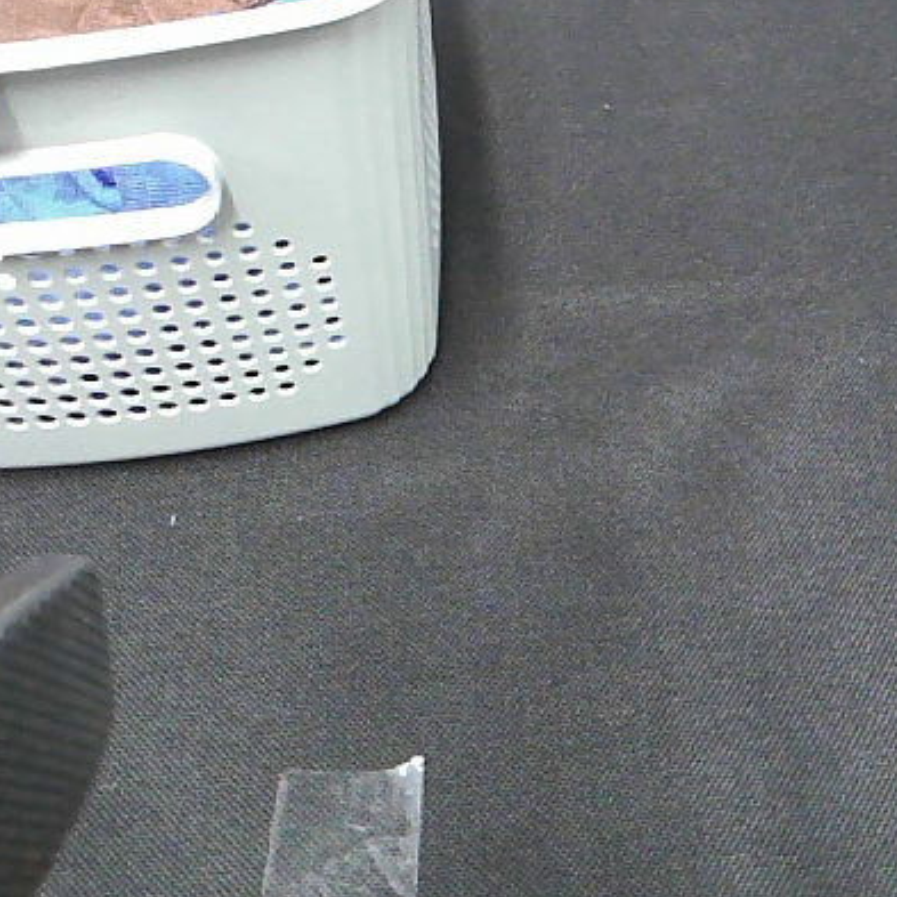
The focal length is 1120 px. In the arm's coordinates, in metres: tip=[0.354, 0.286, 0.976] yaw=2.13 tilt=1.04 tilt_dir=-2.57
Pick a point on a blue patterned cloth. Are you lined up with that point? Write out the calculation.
Blue patterned cloth: pixel (26, 201)
Spot straight below the gripper: below the image
Offset right in the image ≈ -0.156 m
Offset up in the image ≈ 0.191 m
Image right, in the arm's axes = (cos(yaw), sin(yaw)) = (cos(2.13), sin(2.13)) = (-0.531, 0.848)
Image up, in the arm's axes = (-sin(yaw), cos(yaw)) = (-0.848, -0.531)
Move = offset right * image right + offset up * image up = -0.156 * (-0.531, 0.848) + 0.191 * (-0.848, -0.531) = (-0.079, -0.234) m
Goal = tip + move = (0.354, 0.286) + (-0.079, -0.234) = (0.275, 0.052) m
Distance to move = sqrt((-0.079)^2 + (-0.234)^2) = 0.247 m
Lined up (within 0.02 m)? 0.247 >= 0.02, so no
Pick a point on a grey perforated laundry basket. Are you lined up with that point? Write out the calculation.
Grey perforated laundry basket: pixel (286, 229)
Spot straight below the gripper: below the image
Offset right in the image ≈ -0.084 m
Offset up in the image ≈ 0.195 m
Image right, in the arm's axes = (cos(yaw), sin(yaw)) = (cos(2.13), sin(2.13)) = (-0.531, 0.848)
Image up, in the arm's axes = (-sin(yaw), cos(yaw)) = (-0.848, -0.531)
Move = offset right * image right + offset up * image up = -0.084 * (-0.531, 0.848) + 0.195 * (-0.848, -0.531) = (-0.121, -0.175) m
Goal = tip + move = (0.354, 0.286) + (-0.121, -0.175) = (0.233, 0.111) m
Distance to move = sqrt((-0.121)^2 + (-0.175)^2) = 0.213 m
Lined up (within 0.02 m)? 0.213 >= 0.02, so no
